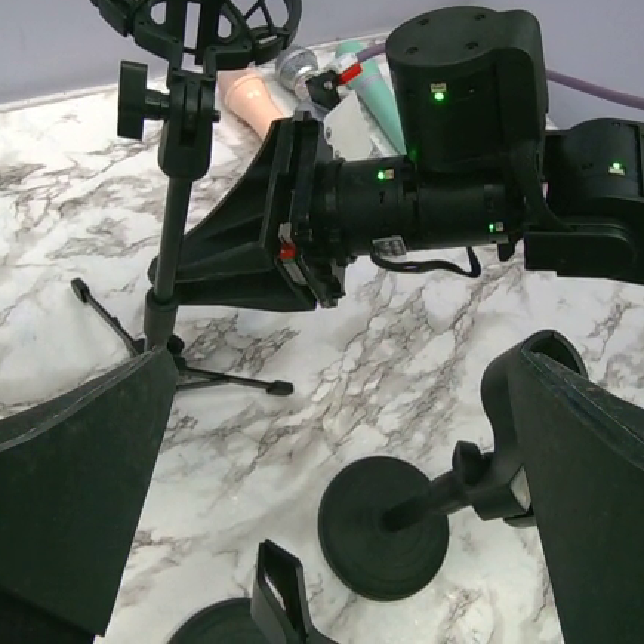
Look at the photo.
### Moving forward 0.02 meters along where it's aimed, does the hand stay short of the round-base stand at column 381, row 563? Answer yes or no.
yes

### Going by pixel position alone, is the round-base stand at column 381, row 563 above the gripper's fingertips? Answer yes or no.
No.

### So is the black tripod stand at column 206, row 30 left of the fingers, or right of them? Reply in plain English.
From the hand's current position, the black tripod stand at column 206, row 30 is to the left.

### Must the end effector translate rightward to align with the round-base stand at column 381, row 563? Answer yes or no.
yes

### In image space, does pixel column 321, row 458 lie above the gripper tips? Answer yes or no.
No.

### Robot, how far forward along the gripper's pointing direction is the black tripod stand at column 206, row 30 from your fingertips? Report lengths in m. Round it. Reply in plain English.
For the fingertips to be even with the black tripod stand at column 206, row 30, the arm must advance 0.16 meters.

